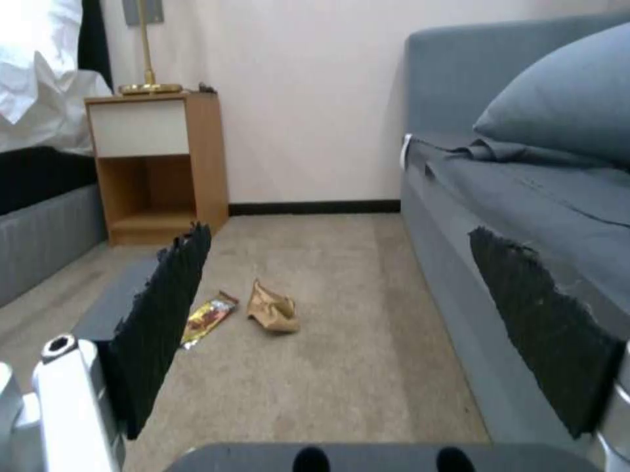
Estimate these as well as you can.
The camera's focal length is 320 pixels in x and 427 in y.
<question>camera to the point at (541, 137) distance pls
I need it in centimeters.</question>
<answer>60.2 centimeters.</answer>
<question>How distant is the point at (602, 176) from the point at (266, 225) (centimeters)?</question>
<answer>113.6 centimeters.</answer>
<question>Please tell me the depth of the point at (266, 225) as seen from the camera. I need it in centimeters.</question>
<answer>140.5 centimeters.</answer>
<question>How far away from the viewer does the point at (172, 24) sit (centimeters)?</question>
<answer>142.1 centimeters.</answer>
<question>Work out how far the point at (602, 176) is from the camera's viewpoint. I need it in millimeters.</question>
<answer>466 millimeters.</answer>
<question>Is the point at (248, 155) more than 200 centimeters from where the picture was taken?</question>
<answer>No.</answer>
